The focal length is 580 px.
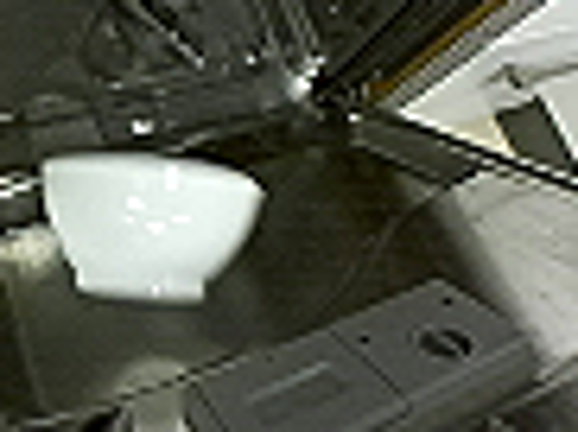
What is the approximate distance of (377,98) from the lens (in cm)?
78.0

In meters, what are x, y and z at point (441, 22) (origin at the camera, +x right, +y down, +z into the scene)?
(0.168, -0.218, 0.664)

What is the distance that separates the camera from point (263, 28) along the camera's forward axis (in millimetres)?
866

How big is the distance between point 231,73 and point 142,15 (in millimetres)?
152

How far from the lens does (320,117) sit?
2.590 ft

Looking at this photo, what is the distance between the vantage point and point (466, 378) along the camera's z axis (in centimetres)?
33.6

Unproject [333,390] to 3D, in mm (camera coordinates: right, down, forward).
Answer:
(23, 95, 328)

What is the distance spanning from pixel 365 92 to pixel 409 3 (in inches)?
6.11

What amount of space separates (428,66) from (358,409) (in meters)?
0.49

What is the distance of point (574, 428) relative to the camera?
0.25 m

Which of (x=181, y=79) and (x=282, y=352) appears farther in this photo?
(x=181, y=79)

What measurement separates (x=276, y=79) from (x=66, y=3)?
322 mm

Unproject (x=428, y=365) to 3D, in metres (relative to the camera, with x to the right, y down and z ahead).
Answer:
(0.076, 0.083, 0.341)

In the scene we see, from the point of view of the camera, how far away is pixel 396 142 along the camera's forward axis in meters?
0.69

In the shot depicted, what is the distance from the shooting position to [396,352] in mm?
351

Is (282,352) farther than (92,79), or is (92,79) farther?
(92,79)

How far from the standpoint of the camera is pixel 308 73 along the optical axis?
853 mm

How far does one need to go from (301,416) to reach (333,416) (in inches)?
0.64

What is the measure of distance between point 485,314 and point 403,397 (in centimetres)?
8.8

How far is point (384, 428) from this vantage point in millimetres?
311

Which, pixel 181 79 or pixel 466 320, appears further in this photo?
pixel 181 79
